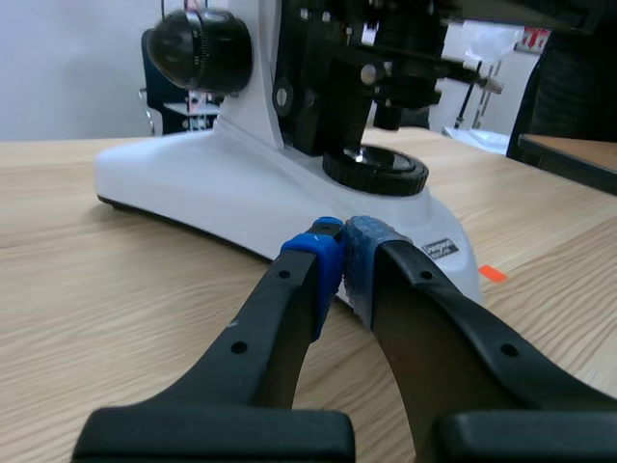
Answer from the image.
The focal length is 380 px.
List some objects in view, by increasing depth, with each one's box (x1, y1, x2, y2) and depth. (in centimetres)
- white microscope: [95, 0, 594, 303]; 23.1 cm
- orange sticker: [478, 265, 508, 283]; 30.5 cm
- black chair: [139, 29, 188, 135]; 114.6 cm

